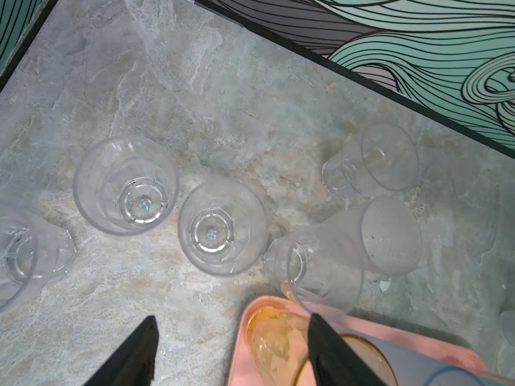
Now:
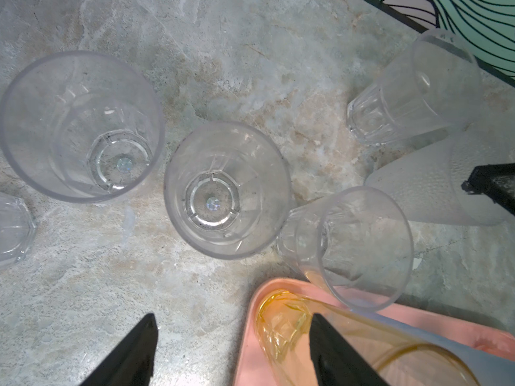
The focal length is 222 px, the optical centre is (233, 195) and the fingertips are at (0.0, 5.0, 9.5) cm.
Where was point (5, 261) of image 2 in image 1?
[56, 277]
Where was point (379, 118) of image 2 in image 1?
[343, 180]
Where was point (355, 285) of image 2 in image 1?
[324, 301]
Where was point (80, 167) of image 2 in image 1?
[113, 205]
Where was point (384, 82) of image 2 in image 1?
[345, 153]
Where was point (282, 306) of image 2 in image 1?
[268, 319]
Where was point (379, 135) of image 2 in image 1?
[344, 192]
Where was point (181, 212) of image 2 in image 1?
[188, 241]
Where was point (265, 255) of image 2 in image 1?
[254, 277]
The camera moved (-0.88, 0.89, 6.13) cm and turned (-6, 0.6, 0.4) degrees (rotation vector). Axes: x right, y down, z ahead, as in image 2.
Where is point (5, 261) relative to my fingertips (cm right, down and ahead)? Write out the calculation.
In image 1: (56, 277)
Lens distortion: small
With the camera's turn undone = (56, 277) rotated by (6, -0.6, -0.4) degrees = (59, 253)
Parallax in x = 59 - 5 = 54 px
Pixels from centre = 59 - 233 = -174 px
Depth = (focal length × move right - pixels from centre × move ahead) / parallax = (222 × (-0.88) - (-174) × 6.13) / 54 = (-195.36 - (-1066.62)) / 54 = 871.26 / 54 = 16.1 cm
Right of the camera ≈ -16.7 cm
Down from the camera ≈ 4.6 cm
From the fingertips = (right, down, depth) - fingertips = (-16.7, 4.6, 16.1) - (0.0, 5.0, 9.5) = (-16.7, -0.4, 6.6) cm
Between the fingers? no
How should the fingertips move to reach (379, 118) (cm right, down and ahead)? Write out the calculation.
In image 1: (343, 180)
Lens distortion: small
With the camera's turn undone = (343, 180) rotated by (6, -0.6, -0.4) degrees = (341, 156)
Parallax in x = 341 - 379 = -38 px
Pixels from centre = 341 - 233 = 108 px
Depth = (focal length × move right - pixels from centre × move ahead) / parallax = (222 × (-0.88) - 108 × 6.13) / (-38) = (-195.36 - 662.04) / (-38) = -857.4 / (-38) = 22.6 cm
Right of the camera ≈ 14.9 cm
Down from the camera ≈ -7.4 cm
From the fingertips = (right, down, depth) - fingertips = (14.9, -7.4, 22.6) - (0.0, 5.0, 9.5) = (14.9, -12.4, 13.1) cm
Between the fingers? no
